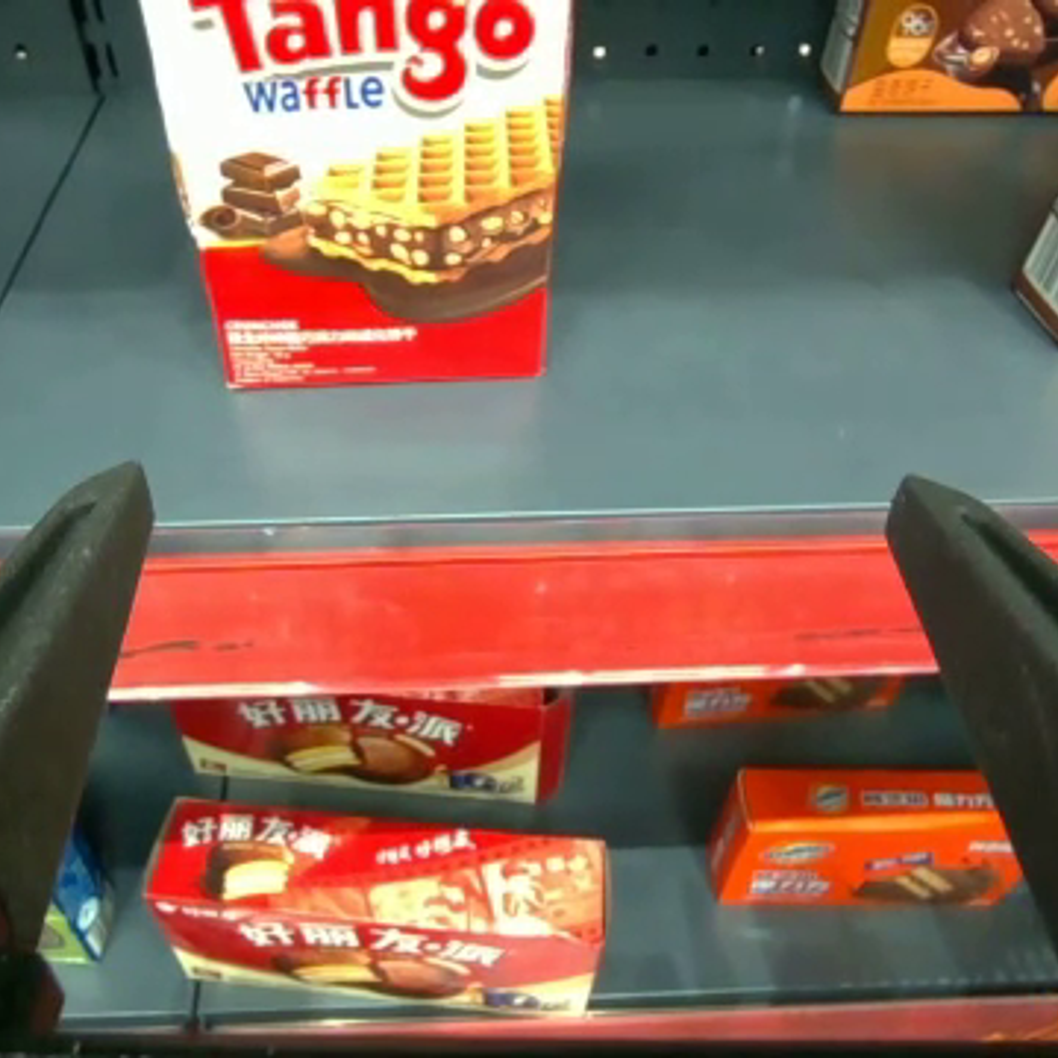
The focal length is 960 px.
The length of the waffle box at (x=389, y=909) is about 224 mm.
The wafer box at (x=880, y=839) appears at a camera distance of 525 mm.
